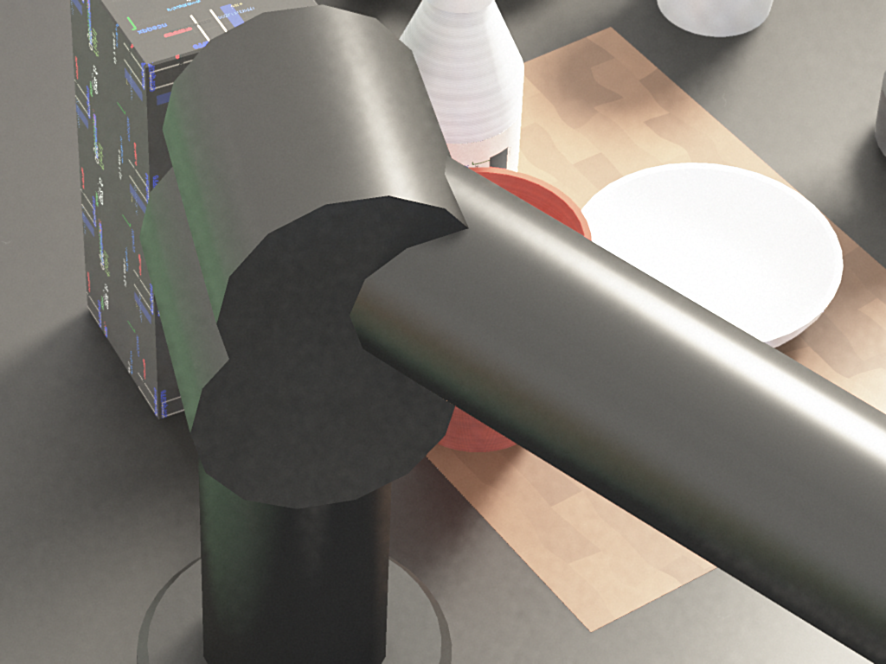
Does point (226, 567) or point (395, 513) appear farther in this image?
point (395, 513)

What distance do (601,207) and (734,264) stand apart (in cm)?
6.2

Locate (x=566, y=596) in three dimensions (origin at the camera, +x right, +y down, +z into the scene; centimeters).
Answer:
(4.7, 10.2, 124.6)

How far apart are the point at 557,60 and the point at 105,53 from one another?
0.32 m

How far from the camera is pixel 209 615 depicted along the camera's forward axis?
45.21 inches

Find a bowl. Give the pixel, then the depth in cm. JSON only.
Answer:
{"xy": [724, 243], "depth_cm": 138.8}

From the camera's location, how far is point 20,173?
141.4 cm

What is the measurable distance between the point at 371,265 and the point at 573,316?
0.07 m

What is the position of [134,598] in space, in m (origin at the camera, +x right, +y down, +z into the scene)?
(-0.118, 0.102, 1.238)

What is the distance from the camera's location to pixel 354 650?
3.758ft

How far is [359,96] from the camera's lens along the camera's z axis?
1.01 m

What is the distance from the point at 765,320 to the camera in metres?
1.36

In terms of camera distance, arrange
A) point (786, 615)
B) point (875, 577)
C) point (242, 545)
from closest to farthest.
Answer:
point (875, 577) → point (242, 545) → point (786, 615)

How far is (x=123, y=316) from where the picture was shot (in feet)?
4.29

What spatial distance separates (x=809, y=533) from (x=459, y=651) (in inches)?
11.68

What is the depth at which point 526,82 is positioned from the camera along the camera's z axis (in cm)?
147.1

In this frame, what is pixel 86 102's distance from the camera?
126.2cm

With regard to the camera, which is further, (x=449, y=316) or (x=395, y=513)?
(x=395, y=513)
